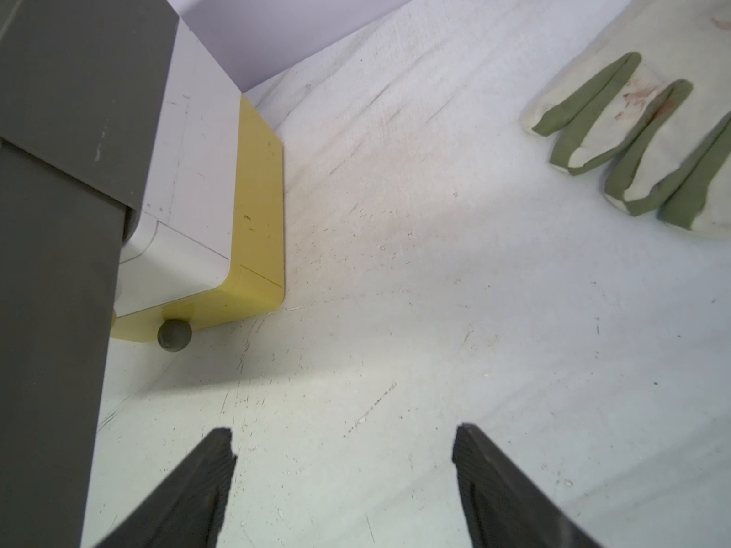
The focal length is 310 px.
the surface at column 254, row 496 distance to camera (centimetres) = 24
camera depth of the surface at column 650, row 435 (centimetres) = 18
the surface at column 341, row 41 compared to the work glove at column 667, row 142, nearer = work glove at column 667, row 142
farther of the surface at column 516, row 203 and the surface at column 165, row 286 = surface at column 516, row 203
